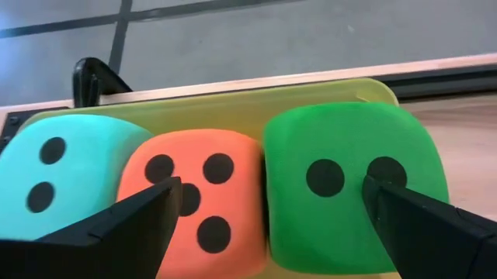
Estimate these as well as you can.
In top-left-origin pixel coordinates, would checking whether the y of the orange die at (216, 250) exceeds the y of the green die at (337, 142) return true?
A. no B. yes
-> B.
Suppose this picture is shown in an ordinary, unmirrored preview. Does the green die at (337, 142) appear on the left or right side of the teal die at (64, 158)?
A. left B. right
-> B.
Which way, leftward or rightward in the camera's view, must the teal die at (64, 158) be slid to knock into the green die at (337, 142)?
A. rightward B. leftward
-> A.
